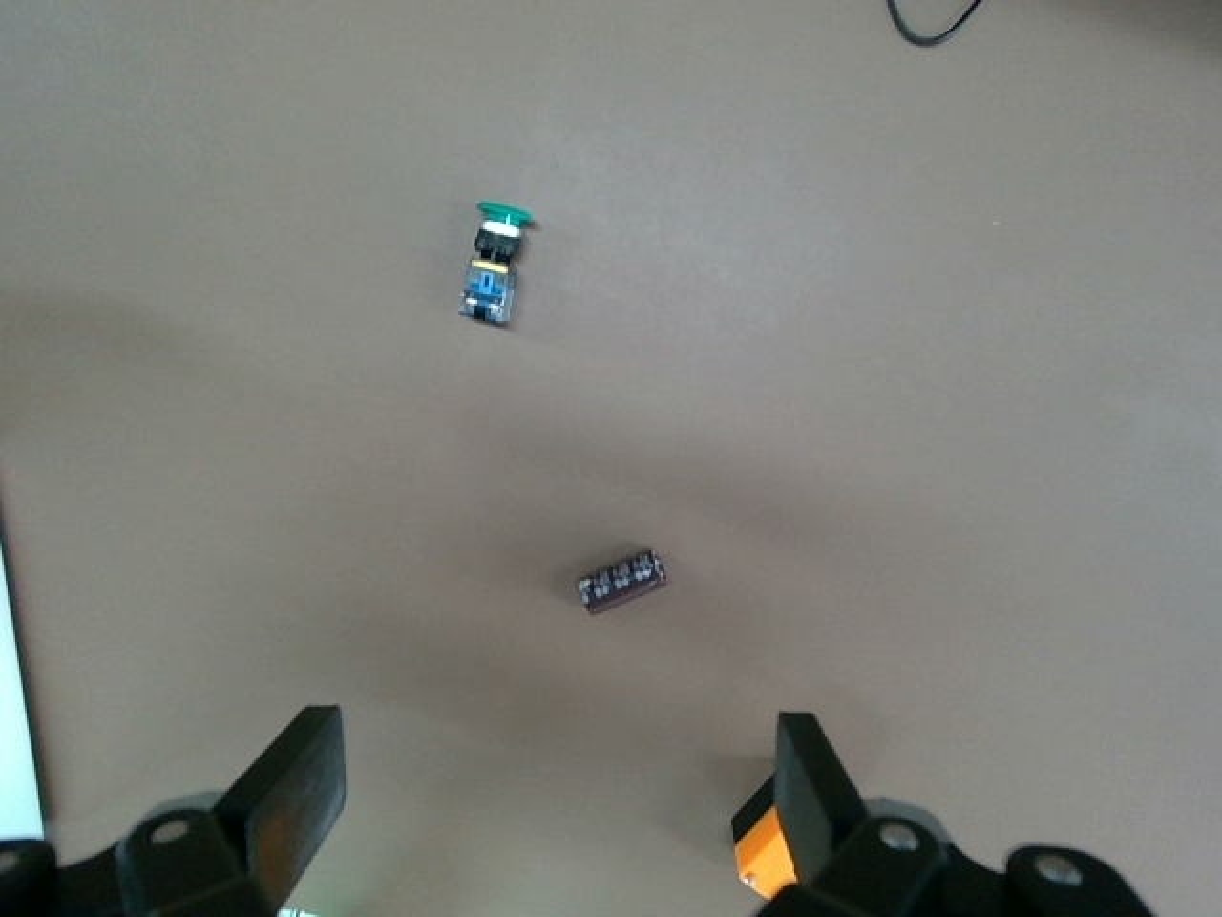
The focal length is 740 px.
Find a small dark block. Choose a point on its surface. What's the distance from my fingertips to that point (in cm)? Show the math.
Where the fingertips would meet: pixel (567, 730), depth ~ 16.4 cm
Small dark block: pixel (638, 574), depth ~ 55.0 cm
Ahead = object depth - fingertip depth = 55.0 - 16.4 = 38.6 cm
Right of the fingertips ~ 2.8 cm
Down from the fingertips ~ 2.4 cm
Distance = sqrt(ahead**2 + right**2 + down**2) = sqrt(38.6**2 + 2.8**2 + 2.4**2) = 38.8 cm
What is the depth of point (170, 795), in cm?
63.0
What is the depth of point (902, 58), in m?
0.493
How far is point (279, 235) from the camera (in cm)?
53.4
